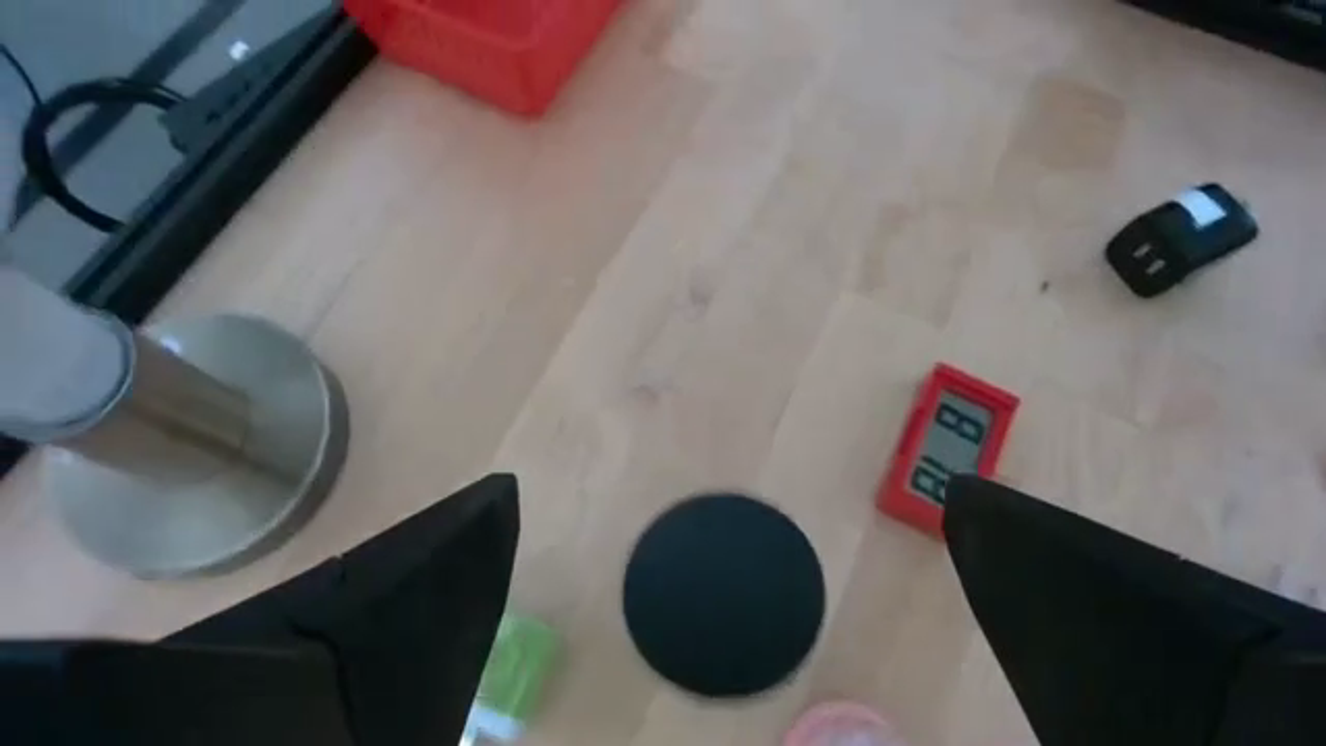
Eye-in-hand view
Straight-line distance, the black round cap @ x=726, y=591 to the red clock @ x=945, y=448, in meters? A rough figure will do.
Roughly 0.14m in a straight line.
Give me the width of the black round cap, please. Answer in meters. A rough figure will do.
Looks like 0.05m.
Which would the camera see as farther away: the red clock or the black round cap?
I'd go with the red clock.
